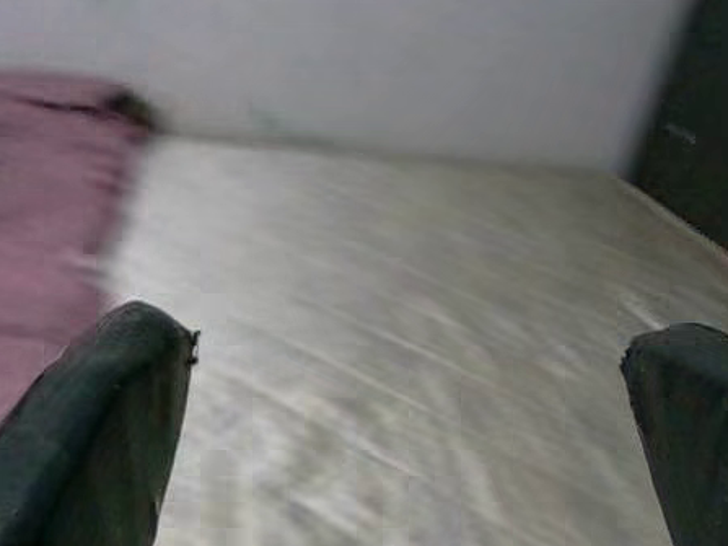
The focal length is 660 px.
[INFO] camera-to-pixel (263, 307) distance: 85.7 centimeters
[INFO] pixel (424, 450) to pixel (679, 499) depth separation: 58.6 centimeters
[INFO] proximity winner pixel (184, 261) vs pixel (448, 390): pixel (448, 390)
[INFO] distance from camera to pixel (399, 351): 82.2 centimeters
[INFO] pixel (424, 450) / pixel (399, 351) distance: 17.1 centimeters
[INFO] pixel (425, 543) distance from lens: 57.0 centimeters
